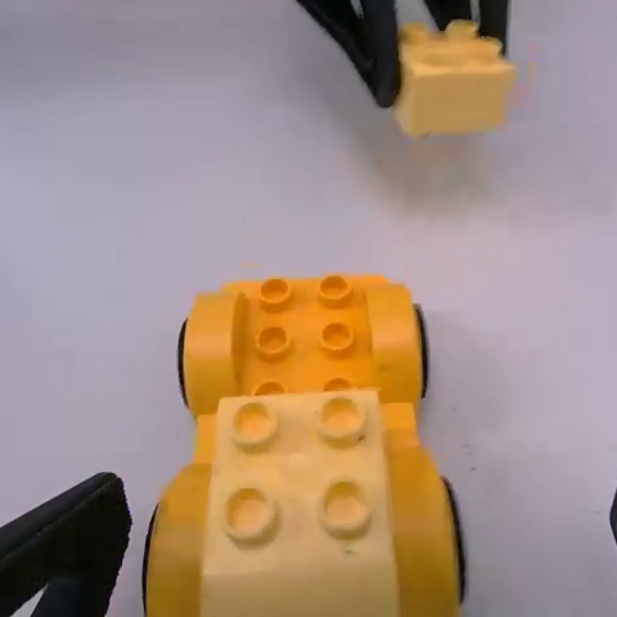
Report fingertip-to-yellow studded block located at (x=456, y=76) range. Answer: About 12.1 centimeters.
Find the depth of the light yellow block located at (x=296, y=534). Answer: About 8.7 centimeters.
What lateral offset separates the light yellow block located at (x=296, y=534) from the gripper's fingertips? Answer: Left: 1.3 centimeters.
